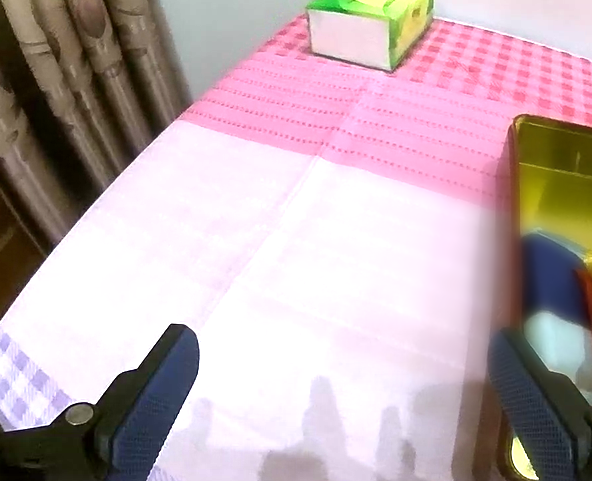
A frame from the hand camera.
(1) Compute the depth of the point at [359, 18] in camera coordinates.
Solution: ~0.344 m
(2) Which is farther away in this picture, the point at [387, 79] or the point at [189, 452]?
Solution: The point at [387, 79]
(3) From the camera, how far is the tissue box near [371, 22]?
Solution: ~0.341 m
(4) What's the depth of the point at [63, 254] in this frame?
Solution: ~0.284 m
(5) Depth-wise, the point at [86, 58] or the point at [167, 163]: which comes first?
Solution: The point at [167, 163]
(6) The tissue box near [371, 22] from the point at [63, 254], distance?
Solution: ~0.336 m
